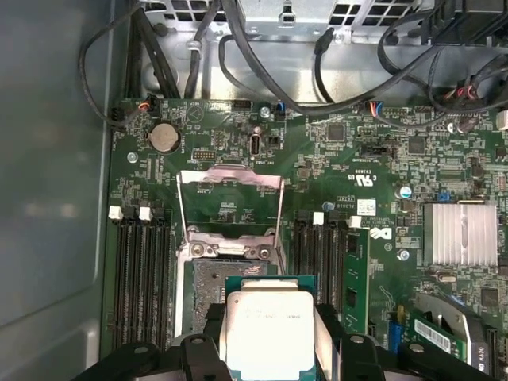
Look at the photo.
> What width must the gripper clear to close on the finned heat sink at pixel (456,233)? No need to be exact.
5 cm
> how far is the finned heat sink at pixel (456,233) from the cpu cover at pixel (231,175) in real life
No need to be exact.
16 cm
